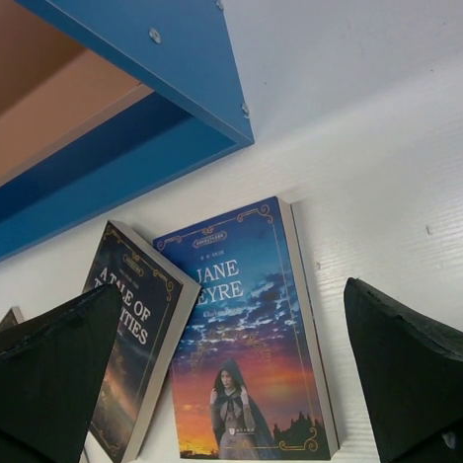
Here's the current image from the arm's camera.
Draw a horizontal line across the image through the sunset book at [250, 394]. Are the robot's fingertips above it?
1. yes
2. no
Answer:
1
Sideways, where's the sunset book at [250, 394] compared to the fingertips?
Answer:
right by 1.0 centimetres
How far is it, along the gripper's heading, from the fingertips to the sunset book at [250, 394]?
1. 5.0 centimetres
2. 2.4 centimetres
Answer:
2
